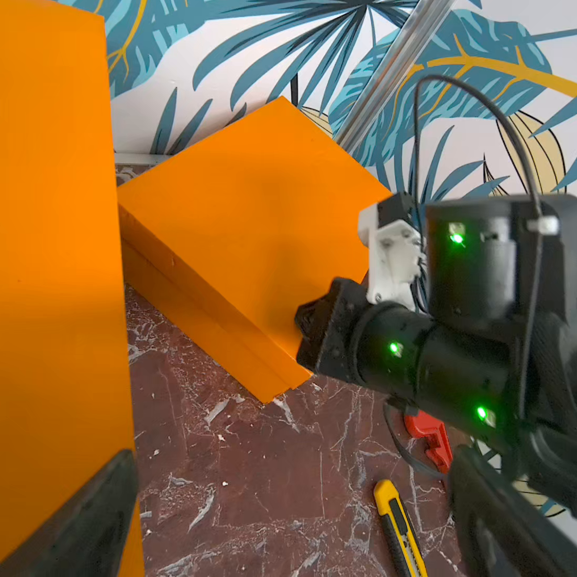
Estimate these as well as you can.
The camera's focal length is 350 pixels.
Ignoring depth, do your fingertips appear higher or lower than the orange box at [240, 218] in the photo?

lower

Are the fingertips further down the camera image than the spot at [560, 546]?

no

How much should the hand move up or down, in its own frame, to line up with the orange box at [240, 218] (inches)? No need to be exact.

2 down

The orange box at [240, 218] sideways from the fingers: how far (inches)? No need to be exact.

2 left

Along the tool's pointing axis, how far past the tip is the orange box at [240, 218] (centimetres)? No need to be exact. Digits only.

30

